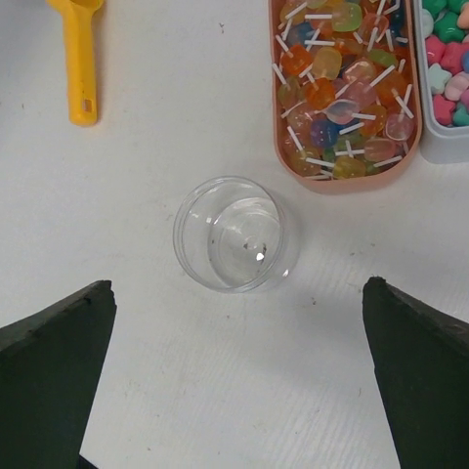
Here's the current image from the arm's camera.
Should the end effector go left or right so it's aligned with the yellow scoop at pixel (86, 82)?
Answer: left
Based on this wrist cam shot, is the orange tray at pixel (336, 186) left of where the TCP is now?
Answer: no
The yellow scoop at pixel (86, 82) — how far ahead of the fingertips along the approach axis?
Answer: 29.5 centimetres
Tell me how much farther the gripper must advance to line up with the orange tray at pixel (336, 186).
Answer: 14.1 centimetres
